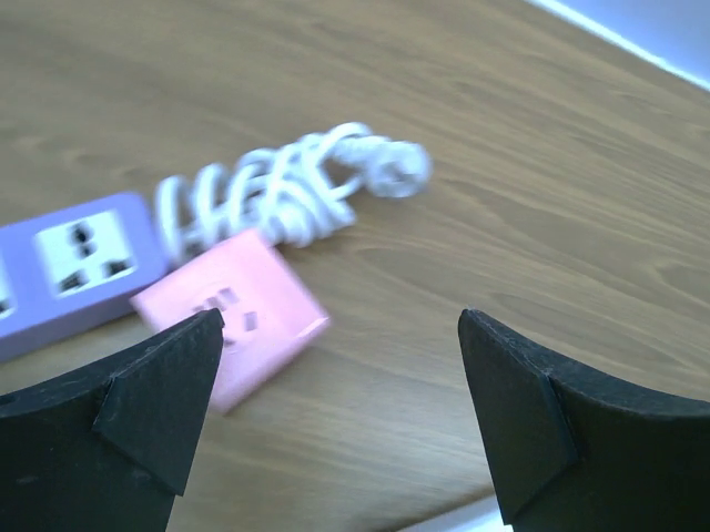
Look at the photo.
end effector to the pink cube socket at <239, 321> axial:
15 mm
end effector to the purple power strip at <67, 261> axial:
43 mm
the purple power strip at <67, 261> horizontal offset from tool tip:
123 mm left
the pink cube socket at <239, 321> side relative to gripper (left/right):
Left
